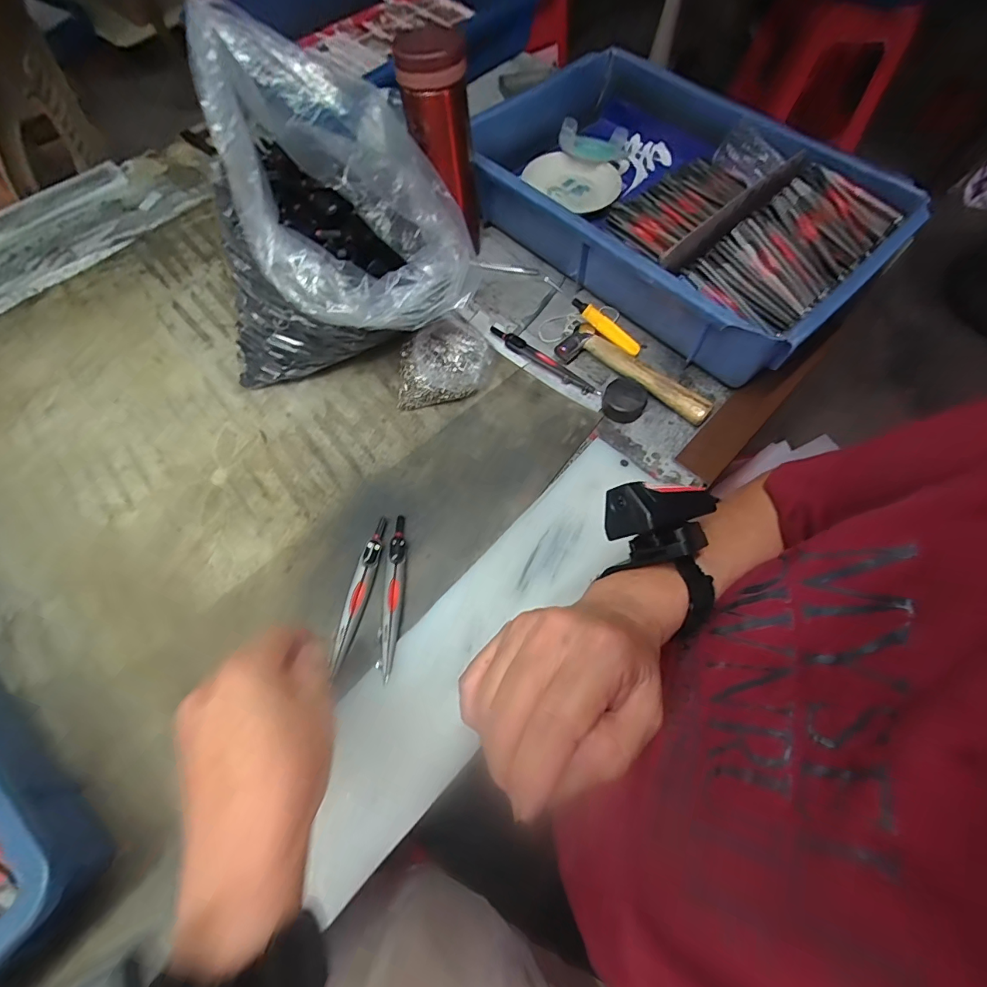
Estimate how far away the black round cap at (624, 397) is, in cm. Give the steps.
Edges: (624, 377), (624, 424)
Actual size across the view ≈ 4.5 cm
Size in pixels = 424 - 377 = 47 px
Focal length ≈ 470 px
Depth = focal length × actual size / size in pixels = 470 × 4.5 / 47 = 45.0 cm
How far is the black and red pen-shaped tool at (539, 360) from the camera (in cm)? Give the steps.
Edges: (490, 328), (593, 394)
Actual size across the view ≈ 12.5 cm
Size in pixels = √((593 - 490)² + (394 - 328)²) = 122 px
Depth = focal length × actual size / size in pixels = 470 × 12.5 / 122 = 48.2 cm
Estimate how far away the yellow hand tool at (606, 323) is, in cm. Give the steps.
Edges: (572, 302), (640, 351)
Actual size across the view ≈ 8.5 cm
Size in pixels = √((640 - 572)² + (351 - 302)²) = 84 px
Depth = focal length × actual size / size in pixels = 470 × 8.5 / 84 = 47.6 cm
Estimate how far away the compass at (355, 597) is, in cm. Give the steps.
Edges: (385, 516), (332, 677)
Actual size across the view ≈ 13.6 cm
Size in pixels = √((385 - 332)² + (677 - 516)²) = 169 px
Depth = focal length × actual size / size in pixels = 470 × 13.6 / 169 = 37.8 cm
